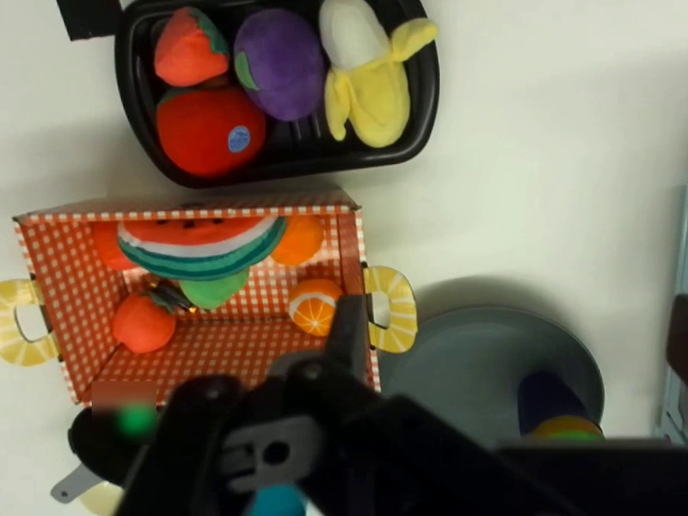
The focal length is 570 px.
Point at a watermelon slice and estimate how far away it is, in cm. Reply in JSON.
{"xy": [195, 253], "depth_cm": 44.6}
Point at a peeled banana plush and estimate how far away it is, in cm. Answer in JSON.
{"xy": [372, 86], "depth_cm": 42.5}
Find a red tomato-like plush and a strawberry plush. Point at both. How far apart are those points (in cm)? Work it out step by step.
Red tomato-like plush: at (206, 133), depth ≈ 43.1 cm
Strawberry plush: at (187, 48), depth ≈ 41.2 cm
Offset in the image plane ≈ 5.9 cm
Depth offset = 43.1 − 41.2 = 1.9 cm
Distance = √(offset in the image plane² + depth offset²) = √(5.9² + 1.9²) = 6.2 cm
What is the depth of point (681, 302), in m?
0.155
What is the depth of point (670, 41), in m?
0.475
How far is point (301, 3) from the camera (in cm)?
45.2
